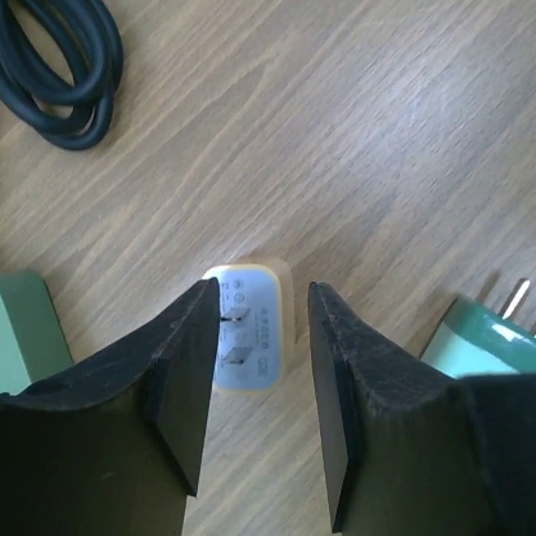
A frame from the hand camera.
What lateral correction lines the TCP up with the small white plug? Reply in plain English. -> Taken left-right from the claw, the small white plug is located 0.3 centimetres to the left.
